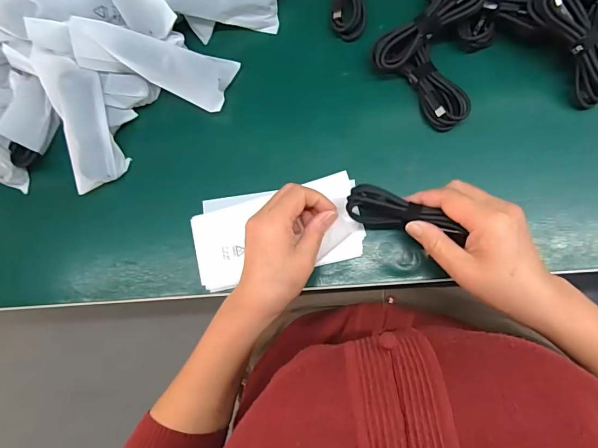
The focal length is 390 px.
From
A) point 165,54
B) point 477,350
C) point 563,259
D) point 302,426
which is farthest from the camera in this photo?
point 165,54

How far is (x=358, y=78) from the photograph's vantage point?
41.2 cm

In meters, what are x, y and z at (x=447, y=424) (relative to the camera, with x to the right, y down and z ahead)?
(0.080, 0.108, 0.206)

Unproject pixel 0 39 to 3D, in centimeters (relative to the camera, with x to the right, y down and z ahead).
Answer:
(-29.8, -18.4, 40.4)

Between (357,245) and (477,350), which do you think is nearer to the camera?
(477,350)

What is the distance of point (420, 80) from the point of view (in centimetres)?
38.3

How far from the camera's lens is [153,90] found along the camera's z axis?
1.427 ft

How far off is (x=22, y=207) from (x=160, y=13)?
0.877ft

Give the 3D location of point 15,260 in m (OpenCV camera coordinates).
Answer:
(-0.324, 0.042, 0.455)

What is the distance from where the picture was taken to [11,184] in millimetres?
444

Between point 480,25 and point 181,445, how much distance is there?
0.47m

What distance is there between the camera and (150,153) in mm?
439

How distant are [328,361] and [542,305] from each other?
167mm

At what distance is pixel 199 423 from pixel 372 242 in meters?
0.22

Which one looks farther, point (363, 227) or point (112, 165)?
point (112, 165)

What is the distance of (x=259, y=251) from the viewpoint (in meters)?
0.33

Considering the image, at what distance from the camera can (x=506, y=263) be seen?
0.933 feet

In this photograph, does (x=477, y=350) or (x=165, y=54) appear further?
(x=165, y=54)

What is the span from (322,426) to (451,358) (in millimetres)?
90

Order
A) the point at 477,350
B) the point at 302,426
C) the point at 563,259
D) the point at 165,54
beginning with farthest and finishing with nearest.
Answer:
the point at 165,54 → the point at 563,259 → the point at 477,350 → the point at 302,426

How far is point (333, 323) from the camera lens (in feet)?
1.30

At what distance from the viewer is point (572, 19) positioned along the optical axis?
1.087 feet

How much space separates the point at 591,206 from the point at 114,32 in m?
0.48
